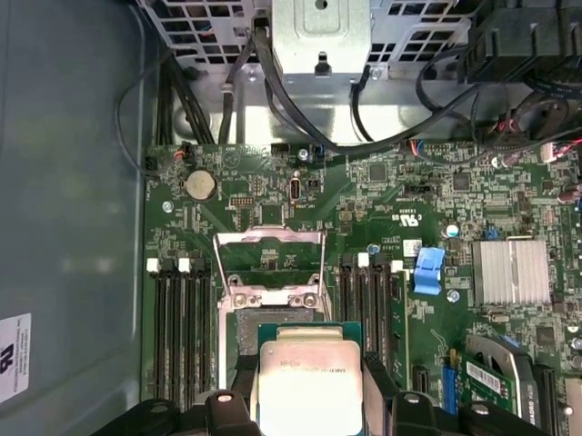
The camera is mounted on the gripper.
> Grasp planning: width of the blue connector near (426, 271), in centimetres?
2 centimetres
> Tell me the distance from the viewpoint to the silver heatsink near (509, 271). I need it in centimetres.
23 centimetres
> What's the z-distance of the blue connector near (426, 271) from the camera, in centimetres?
24 centimetres
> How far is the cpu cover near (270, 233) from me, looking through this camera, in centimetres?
24 centimetres
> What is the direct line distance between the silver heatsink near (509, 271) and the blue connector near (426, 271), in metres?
0.05 metres
